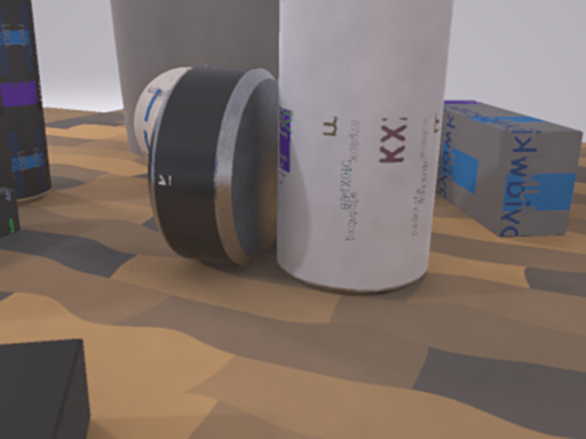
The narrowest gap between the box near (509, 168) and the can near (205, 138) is 106 mm.
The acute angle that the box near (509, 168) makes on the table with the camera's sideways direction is 82°.
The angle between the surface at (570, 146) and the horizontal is 90°.
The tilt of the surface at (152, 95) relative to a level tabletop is 54°.
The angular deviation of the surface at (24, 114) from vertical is 0°.
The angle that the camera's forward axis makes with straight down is 72°.
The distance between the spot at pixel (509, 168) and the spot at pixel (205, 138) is 159 mm.
